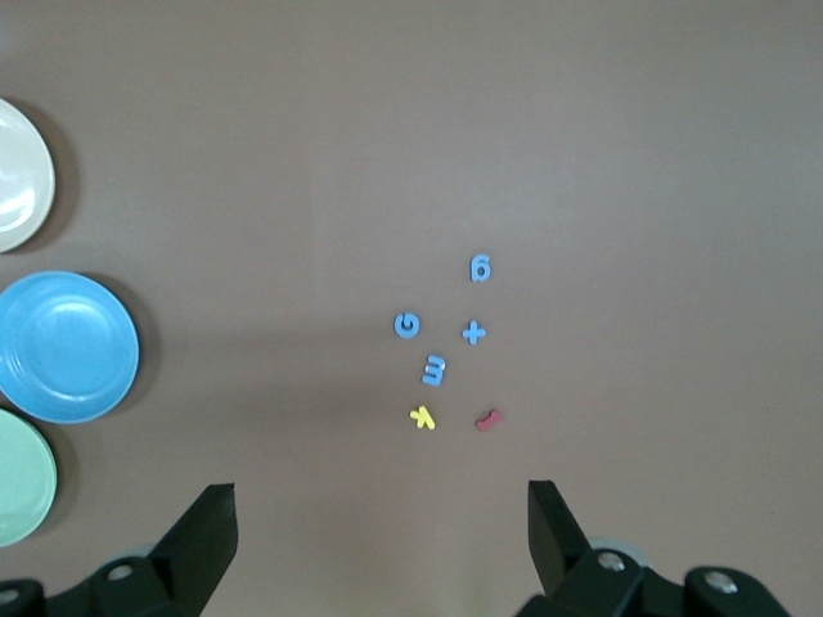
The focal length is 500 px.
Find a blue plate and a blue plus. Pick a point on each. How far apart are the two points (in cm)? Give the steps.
Blue plate: pixel (70, 350), depth ≈ 65.2 cm
Blue plus: pixel (472, 333), depth ≈ 64.9 cm
Gap in the image plane ≈ 53.2 cm
Depth gap = 65.2 - 64.9 = 0.3 cm
Straight-line distance = sqrt(gap in the image plane^2 + depth gap^2) = sqrt(53.2^2 + 0.3^2) = 53.2 cm
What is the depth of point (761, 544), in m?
0.677
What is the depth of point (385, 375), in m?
0.660
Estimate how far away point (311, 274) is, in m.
0.645
